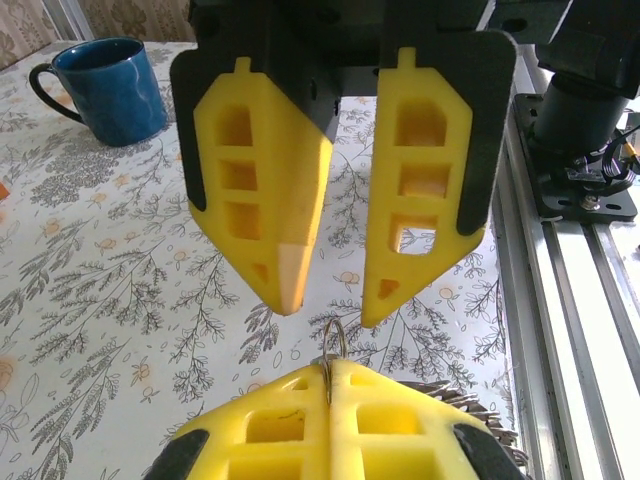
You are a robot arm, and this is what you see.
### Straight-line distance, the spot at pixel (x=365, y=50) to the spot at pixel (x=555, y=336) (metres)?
0.217 metres

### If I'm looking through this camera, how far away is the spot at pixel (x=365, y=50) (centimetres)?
11.3 centimetres

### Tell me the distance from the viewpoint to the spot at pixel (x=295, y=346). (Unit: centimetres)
24.6 centimetres

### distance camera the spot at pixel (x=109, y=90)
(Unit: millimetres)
375 millimetres

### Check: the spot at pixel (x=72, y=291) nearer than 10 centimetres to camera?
No

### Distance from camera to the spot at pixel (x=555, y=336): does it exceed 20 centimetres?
Yes

